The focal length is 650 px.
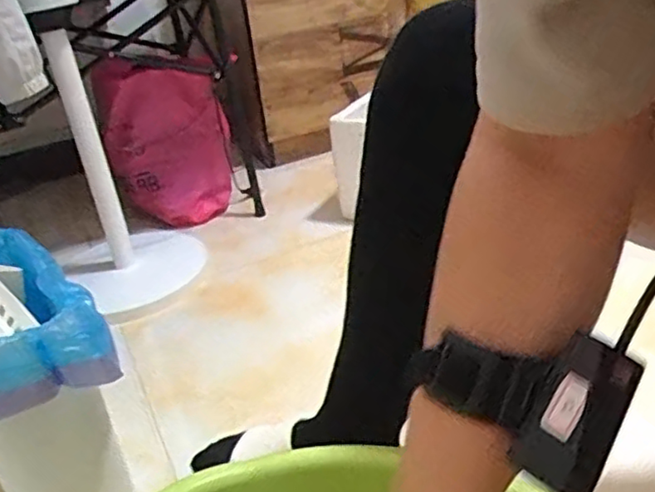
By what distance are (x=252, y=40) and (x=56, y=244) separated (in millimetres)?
590

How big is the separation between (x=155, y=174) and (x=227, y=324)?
1.578 feet

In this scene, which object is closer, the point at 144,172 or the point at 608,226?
the point at 608,226

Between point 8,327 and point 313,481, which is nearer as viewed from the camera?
point 313,481

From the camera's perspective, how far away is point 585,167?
310 millimetres

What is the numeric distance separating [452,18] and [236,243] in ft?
2.682

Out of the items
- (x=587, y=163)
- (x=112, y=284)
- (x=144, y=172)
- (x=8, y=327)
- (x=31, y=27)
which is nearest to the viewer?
(x=587, y=163)

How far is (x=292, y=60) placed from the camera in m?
1.474

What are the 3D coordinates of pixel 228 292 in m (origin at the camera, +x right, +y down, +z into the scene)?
(-0.165, 0.079, 1.074)

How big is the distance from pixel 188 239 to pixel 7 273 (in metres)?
0.595

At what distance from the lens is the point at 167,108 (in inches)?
46.14

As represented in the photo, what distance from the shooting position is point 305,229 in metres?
1.212

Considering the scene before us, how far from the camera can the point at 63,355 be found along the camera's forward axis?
21.36 inches

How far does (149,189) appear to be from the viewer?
52.44 inches

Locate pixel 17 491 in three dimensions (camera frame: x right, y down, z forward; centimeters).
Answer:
(-28.6, 22.7, 58.2)

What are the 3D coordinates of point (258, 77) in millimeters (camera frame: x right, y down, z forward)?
(-153, -372, 1435)

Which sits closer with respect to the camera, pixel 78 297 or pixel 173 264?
pixel 78 297

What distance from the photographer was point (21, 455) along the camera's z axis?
22.40 inches

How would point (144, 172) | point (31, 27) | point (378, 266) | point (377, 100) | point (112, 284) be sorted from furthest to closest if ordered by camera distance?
point (144, 172)
point (112, 284)
point (31, 27)
point (378, 266)
point (377, 100)

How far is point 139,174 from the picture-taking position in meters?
1.291

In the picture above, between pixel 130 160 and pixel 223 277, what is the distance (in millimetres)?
335

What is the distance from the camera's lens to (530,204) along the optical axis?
0.313 meters

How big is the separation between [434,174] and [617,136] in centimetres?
22.9
